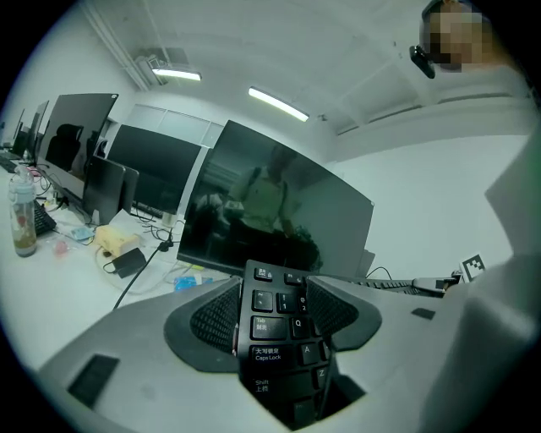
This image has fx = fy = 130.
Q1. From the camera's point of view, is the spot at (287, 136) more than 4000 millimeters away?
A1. No

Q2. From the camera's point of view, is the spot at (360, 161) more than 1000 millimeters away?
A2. Yes

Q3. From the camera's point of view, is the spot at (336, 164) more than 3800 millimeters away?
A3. No

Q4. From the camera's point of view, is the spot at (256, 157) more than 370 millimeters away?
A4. No

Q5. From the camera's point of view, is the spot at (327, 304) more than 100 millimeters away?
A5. No

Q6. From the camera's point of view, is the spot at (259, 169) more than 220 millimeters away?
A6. Yes

